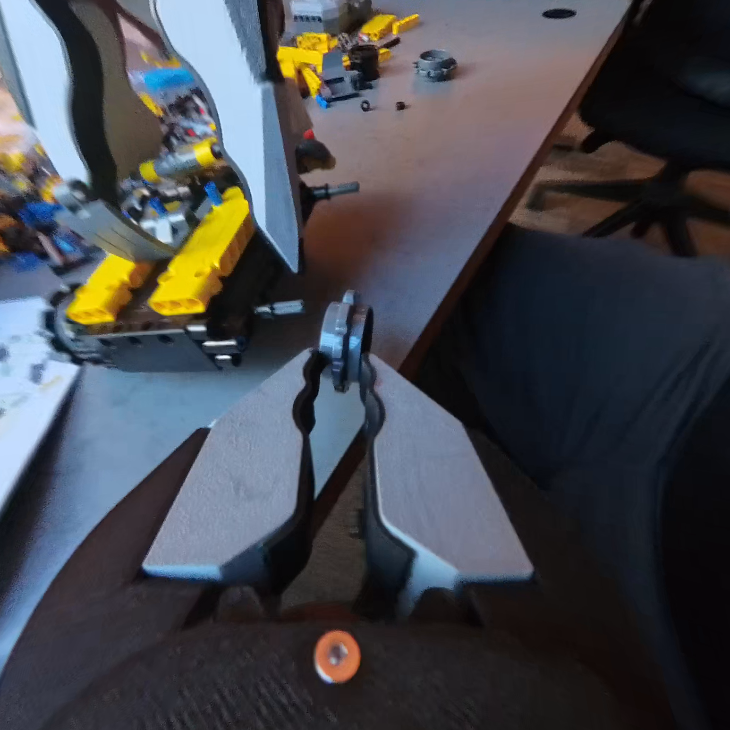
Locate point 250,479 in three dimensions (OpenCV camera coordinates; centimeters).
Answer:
(-2.5, 2.5, 7.8)

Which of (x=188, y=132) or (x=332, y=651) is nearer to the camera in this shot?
(x=332, y=651)

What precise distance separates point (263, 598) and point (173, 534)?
2.1cm

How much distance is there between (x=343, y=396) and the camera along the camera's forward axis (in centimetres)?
17.4

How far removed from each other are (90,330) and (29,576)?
0.314 feet

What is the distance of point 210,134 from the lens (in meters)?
0.33

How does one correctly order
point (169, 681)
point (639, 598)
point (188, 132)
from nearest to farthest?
1. point (169, 681)
2. point (639, 598)
3. point (188, 132)

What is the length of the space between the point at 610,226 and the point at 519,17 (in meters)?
0.80

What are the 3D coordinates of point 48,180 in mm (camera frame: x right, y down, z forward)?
(-247, -141, 288)

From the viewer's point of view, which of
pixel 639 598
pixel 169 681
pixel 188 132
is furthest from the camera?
pixel 188 132

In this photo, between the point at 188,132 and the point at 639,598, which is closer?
the point at 639,598

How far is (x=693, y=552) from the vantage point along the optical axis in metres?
0.19

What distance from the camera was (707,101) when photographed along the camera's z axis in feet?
2.63

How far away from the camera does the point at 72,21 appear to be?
14.0 cm

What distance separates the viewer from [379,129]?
12.96 inches

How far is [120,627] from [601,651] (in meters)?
0.07

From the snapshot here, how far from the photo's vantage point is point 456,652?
0.159 ft

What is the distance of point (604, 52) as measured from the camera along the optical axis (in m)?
0.41

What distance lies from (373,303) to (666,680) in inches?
8.75

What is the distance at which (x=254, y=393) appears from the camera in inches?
4.13

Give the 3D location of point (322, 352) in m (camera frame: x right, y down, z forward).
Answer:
(-0.016, -0.003, 0.135)
